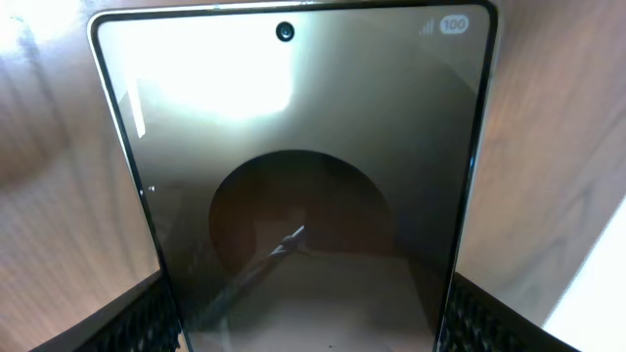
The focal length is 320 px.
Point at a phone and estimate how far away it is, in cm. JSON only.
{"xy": [298, 107], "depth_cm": 7.1}
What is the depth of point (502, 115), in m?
0.28
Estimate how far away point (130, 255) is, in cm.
23.8
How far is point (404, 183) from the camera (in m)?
0.08
